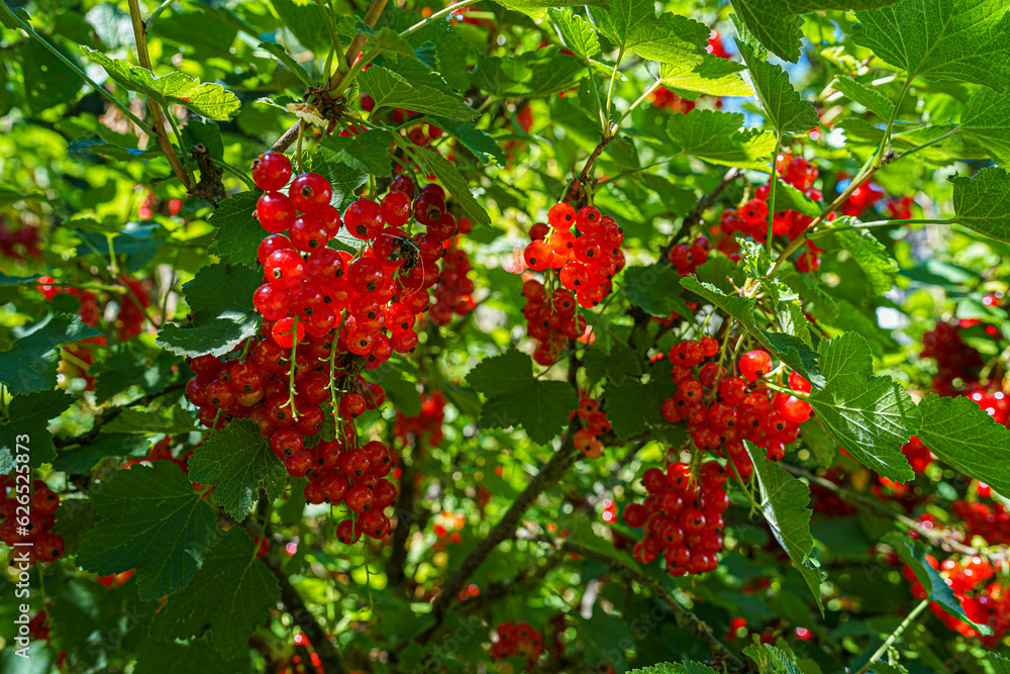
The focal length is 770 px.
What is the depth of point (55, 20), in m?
0.312
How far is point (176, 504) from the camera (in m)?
0.211
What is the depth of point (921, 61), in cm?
20.8
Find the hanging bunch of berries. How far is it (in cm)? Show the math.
Location: (569, 273)
Endpoints: (540, 364), (591, 206)
Apparent size = sqrt((591 - 540)**2 + (364 - 206)**2) = 166 px
True size ~ 4.6 cm
Depth = focal length * true size / apparent size = 770 * 4.6 / 166 = 21.3 cm
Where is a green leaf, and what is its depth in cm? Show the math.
Location: (788, 515)
Endpoints: (747, 441), (822, 614)
Apparent size = sqrt((822 - 747)**2 + (614 - 441)**2) = 189 px
True size ~ 5.0 cm
Depth = focal length * true size / apparent size = 770 * 5.0 / 189 = 20.4 cm
